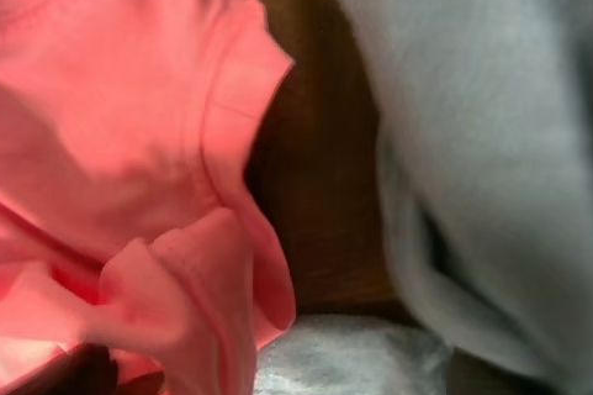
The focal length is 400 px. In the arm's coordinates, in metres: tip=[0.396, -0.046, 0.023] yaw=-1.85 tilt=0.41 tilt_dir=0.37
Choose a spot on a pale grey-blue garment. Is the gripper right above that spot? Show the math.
Pale grey-blue garment: at (350, 382)
Spot straight below the gripper: (304, 317)
Offset right in the image ≈ 0.015 m
Offset up in the image ≈ -0.019 m
Image right, in the arm's axes = (cos(yaw), sin(yaw)) = (cos(-1.85), sin(-1.85)) = (-0.276, -0.961)
Image up, in the arm's axes = (-sin(yaw), cos(yaw)) = (0.961, -0.276)
Move = offset right × image right + offset up × image up = 0.015 × (-0.276, -0.961) + (-0.019) × (0.961, -0.276) = (-0.022, -0.009) m
New position = tip + move = (0.396, -0.046) + (-0.022, -0.009) = (0.374, -0.055) m
Distance to move = √((-0.022)² + (-0.009)²) = 0.024 m
Lined up (within 0.02 m)? 0.024 ≥ 0.02, so no
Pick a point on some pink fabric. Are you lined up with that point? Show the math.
Pink fabric: at (81, 232)
Spot straight below the gripper: (304, 317)
Offset right in the image ≈ -0.069 m
Offset up in the image ≈ 0.026 m
Image right, in the arm's axes = (cos(yaw), sin(yaw)) = (cos(-1.85), sin(-1.85)) = (-0.276, -0.961)
Image up, in the arm's axes = (-sin(yaw), cos(yaw)) = (0.961, -0.276)
Move = offset right × image right + offset up × image up = -0.069 × (-0.276, -0.961) + 0.026 × (0.961, -0.276) = (0.044, 0.059) m
New position = tip + move = (0.396, -0.046) + (0.044, 0.059) = (0.440, 0.013) m
Distance to move = √(0.044² + 0.059²) = 0.074 m
Lined up (within 0.02 m)? 0.074 ≥ 0.02, so no
